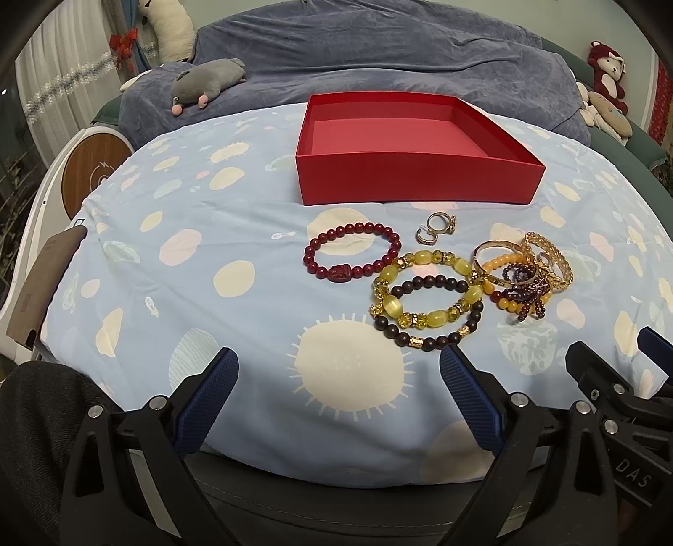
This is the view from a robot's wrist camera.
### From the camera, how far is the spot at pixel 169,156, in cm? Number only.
36.3

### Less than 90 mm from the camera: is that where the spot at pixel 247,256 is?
no

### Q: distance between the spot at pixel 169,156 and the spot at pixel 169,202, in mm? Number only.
192

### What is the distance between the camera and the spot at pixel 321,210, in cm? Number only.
21.7

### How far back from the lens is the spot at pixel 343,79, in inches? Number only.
31.0

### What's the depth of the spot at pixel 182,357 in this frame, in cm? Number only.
13.6

